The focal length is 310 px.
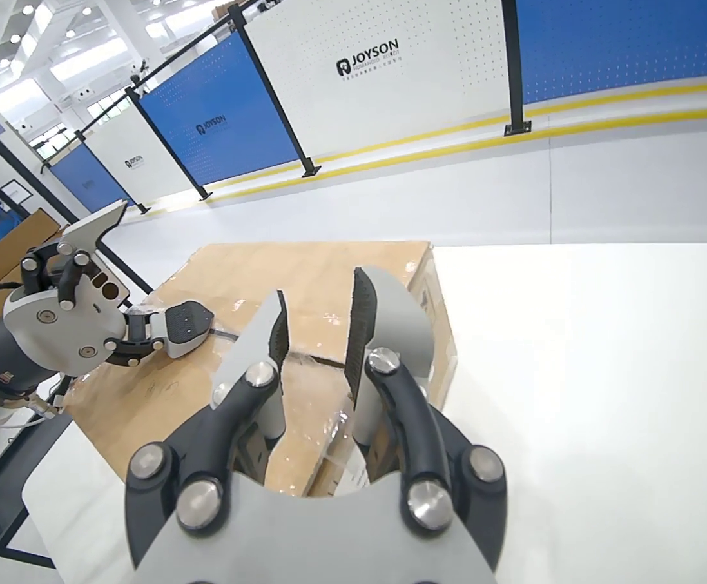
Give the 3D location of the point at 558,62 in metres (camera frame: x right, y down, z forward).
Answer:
(1.038, -1.145, 1.528)

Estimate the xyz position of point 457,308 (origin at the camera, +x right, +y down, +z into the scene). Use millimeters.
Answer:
(125, 25, 395)

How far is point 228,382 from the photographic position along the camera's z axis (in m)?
0.085

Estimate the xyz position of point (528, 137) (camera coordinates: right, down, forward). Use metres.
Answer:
(0.962, -0.832, 1.720)

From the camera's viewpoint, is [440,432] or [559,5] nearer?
[440,432]

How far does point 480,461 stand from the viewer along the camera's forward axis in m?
0.070

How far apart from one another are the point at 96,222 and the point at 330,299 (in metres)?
0.177

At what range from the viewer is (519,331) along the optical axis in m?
0.346

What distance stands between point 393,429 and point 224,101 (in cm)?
265.0

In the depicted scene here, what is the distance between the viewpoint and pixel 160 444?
0.068 metres

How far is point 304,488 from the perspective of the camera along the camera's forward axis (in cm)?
16.8

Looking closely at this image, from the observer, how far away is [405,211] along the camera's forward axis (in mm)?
1648

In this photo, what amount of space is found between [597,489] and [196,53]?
282.9cm

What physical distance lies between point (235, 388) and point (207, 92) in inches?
105.44

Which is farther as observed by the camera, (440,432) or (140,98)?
(140,98)

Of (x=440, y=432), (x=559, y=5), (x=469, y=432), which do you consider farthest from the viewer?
(x=559, y=5)

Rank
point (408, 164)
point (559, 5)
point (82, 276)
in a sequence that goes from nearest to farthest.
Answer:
1. point (82, 276)
2. point (559, 5)
3. point (408, 164)

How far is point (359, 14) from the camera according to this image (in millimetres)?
1613

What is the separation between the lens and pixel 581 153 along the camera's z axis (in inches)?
58.35

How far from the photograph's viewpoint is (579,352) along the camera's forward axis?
1.017 feet

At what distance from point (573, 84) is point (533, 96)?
0.608 ft

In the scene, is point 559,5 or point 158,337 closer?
point 158,337

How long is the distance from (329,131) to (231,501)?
2409 mm
